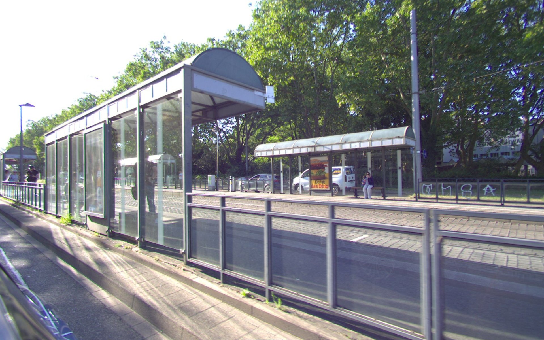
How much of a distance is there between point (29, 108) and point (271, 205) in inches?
487

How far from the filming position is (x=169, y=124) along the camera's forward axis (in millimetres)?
7107

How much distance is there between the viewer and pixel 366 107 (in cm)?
2039

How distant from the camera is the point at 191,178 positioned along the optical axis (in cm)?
380

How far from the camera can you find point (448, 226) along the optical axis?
791cm

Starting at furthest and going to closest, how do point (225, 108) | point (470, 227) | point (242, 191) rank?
point (242, 191)
point (470, 227)
point (225, 108)

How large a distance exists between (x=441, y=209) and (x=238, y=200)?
9904mm

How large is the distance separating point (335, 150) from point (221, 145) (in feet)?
121

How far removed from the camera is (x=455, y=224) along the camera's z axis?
26.6ft

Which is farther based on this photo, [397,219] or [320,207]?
[320,207]

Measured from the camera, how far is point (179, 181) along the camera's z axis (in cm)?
363

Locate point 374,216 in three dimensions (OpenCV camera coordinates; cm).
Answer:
(382, 164, 1006)

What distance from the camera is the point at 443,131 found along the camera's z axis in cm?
3387

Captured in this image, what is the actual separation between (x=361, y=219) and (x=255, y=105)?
6216 mm

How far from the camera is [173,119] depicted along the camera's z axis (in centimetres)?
694

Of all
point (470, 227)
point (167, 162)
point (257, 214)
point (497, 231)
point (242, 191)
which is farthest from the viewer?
point (167, 162)

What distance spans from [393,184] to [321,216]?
20.1 meters

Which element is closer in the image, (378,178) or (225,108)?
(225,108)

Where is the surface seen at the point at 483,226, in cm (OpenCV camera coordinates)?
(599, 156, 784)

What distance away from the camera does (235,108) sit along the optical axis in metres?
5.54

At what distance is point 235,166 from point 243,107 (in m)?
33.7

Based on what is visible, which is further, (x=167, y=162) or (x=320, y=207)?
(x=167, y=162)

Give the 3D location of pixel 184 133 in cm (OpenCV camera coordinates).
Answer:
(-111, -46, 373)
